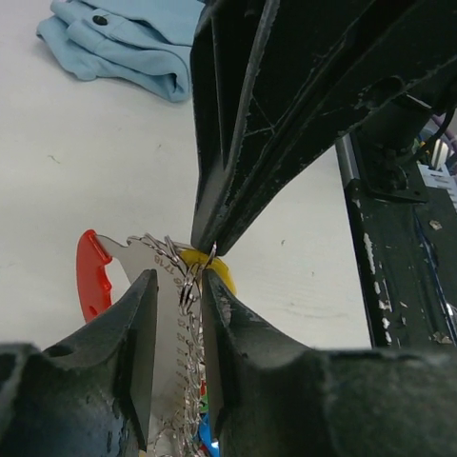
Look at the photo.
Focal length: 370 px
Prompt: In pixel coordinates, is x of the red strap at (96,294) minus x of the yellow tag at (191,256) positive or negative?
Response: Negative.

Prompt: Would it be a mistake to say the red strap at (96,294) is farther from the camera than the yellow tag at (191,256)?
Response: No.

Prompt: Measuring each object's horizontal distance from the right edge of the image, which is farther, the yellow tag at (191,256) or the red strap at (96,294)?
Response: The red strap.

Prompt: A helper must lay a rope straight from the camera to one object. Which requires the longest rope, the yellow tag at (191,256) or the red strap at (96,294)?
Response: The red strap.

